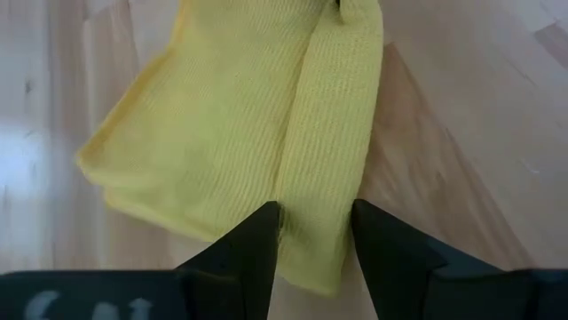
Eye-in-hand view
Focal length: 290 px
1. Compute the up-down displacement of the yellow cloth located at (235, 129) from the gripper's pointing axis in the tool frame.
A. 26 millimetres up B. 26 millimetres down
A
2. Give the horizontal offset in the image from the fingertips to the yellow cloth located at (235, 129).
A. 33 millimetres right B. 33 millimetres left
B
3. how far is the yellow cloth located at (235, 129) in front of gripper along the direction its pointing
A. 29 millimetres B. 47 millimetres
A
